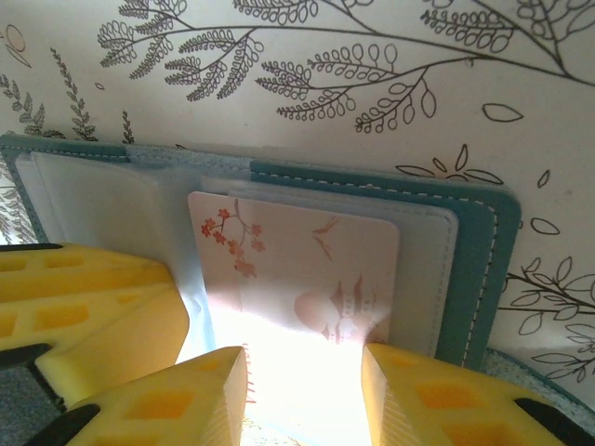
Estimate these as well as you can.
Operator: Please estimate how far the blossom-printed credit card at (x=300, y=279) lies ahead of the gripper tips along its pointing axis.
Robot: 8mm
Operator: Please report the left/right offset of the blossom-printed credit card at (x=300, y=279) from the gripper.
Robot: 1mm left
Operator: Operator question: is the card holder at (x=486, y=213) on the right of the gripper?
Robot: yes
